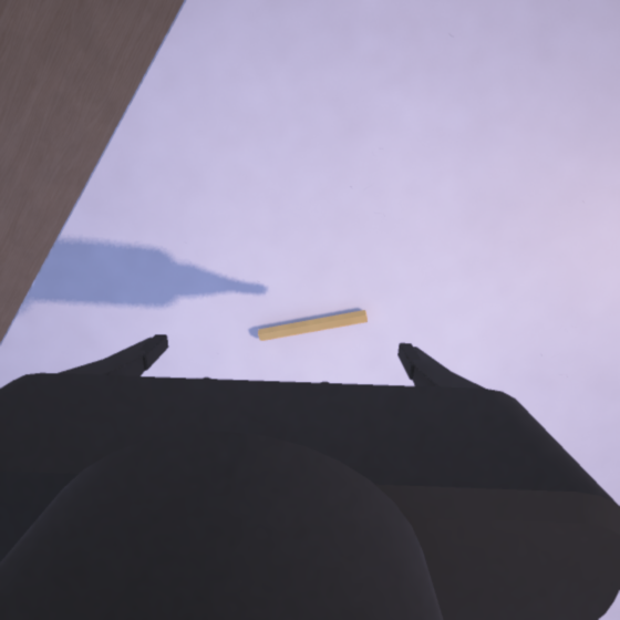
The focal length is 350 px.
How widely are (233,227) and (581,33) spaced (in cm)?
21.1

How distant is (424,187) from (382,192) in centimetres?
2.5

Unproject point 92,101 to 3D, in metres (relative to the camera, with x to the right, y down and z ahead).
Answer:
(-0.498, -0.478, 0.794)

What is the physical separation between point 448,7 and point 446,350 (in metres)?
0.193

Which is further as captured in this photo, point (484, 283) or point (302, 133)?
point (484, 283)

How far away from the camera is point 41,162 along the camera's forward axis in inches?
33.22

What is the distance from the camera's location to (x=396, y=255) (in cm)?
21.9

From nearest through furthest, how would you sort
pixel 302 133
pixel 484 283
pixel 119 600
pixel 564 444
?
pixel 119 600, pixel 302 133, pixel 484 283, pixel 564 444

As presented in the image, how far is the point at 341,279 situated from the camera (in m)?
0.226

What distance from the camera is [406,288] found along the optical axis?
0.740ft

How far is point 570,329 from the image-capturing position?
0.229 metres

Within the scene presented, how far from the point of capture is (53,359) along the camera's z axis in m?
0.257

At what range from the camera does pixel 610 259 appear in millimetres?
213

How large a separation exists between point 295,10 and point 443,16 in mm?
76

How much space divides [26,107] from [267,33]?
947 millimetres

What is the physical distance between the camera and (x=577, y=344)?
9.14 inches

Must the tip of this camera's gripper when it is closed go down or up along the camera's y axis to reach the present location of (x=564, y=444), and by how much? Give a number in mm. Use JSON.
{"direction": "down", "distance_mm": 84}

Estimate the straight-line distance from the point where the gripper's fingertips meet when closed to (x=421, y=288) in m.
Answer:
0.110

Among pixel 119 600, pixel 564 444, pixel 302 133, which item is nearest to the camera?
pixel 119 600

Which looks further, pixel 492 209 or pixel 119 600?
pixel 492 209

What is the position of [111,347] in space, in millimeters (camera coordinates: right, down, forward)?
(-144, 27, 251)

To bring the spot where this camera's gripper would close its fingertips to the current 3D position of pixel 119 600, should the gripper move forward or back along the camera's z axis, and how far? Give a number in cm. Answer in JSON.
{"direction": "back", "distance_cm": 13.1}

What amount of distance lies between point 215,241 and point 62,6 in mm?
919

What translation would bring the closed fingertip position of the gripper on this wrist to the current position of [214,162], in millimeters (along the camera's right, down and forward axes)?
(-45, -104, 45)

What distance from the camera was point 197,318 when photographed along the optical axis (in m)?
0.240

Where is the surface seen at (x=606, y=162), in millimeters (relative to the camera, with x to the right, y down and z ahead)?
(167, -83, 196)
